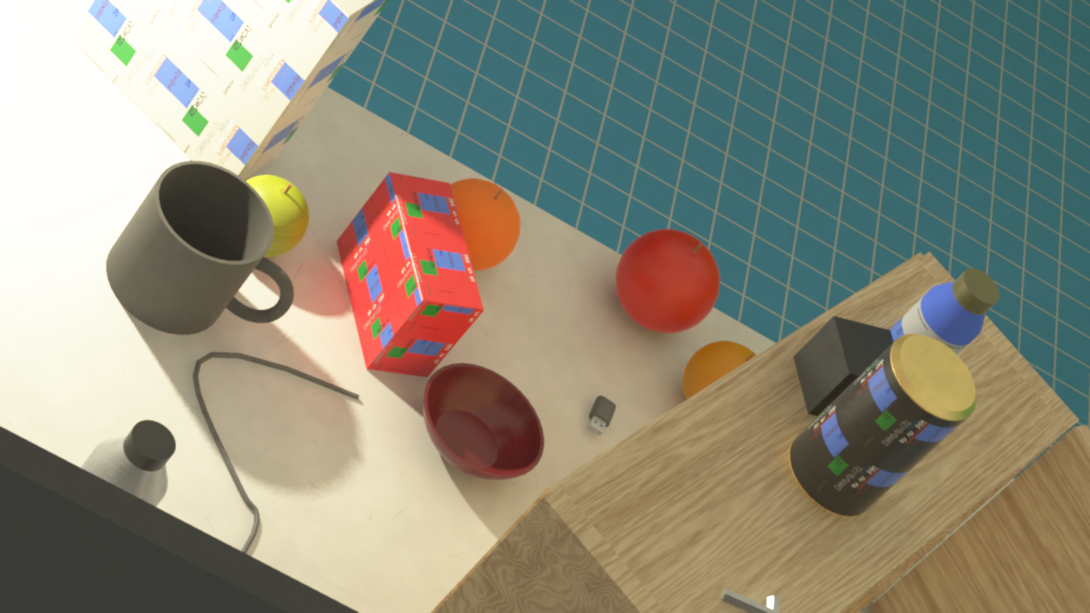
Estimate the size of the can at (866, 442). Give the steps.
Physical size ≈ 13.3 cm
Endpoints: (809, 498), (956, 355)
Size in the image = √((956 - 809)² + (498 - 355)²) = 205 px
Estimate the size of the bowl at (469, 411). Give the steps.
Physical size ≈ 10.0 cm
Endpoints: (432, 374), (529, 471)
Size in the image = √((529 - 432)² + (471 - 374)²) = 137 px
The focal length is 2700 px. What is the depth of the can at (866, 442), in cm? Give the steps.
Distance = focal length · physical size / size in the image = 2700 · 13.3 / 205 = 175.2 cm
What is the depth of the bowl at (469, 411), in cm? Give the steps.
Distance = focal length · physical size / size in the image = 2700 · 10.0 / 137 = 197.1 cm
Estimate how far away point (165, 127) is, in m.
2.02
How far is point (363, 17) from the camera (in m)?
1.93
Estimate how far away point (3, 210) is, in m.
1.90
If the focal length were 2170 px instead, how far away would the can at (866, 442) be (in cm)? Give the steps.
Distance = focal length · physical size / size in the image = 2170 · 13.3 / 205 = 140.8 cm
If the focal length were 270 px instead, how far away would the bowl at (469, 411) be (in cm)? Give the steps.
Distance = focal length · physical size / size in the image = 270 · 10.0 / 137 = 19.7 cm
